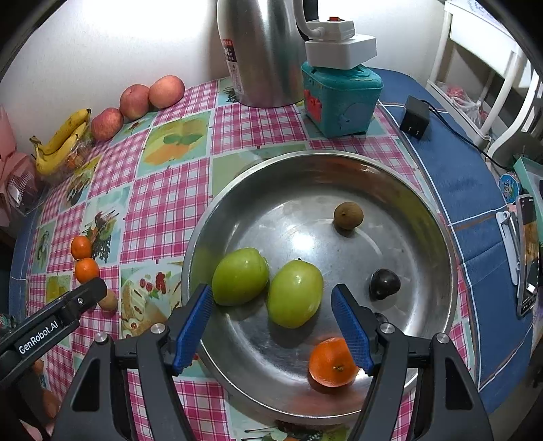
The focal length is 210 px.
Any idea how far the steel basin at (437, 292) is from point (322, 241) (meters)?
I get 0.119 m.
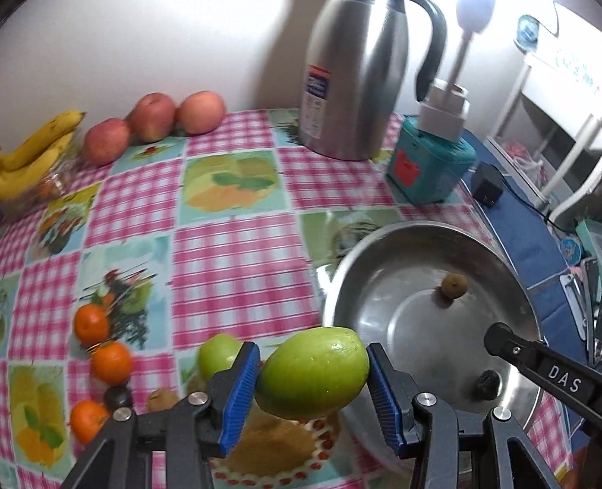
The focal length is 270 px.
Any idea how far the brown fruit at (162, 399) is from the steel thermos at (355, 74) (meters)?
I get 0.347 m.
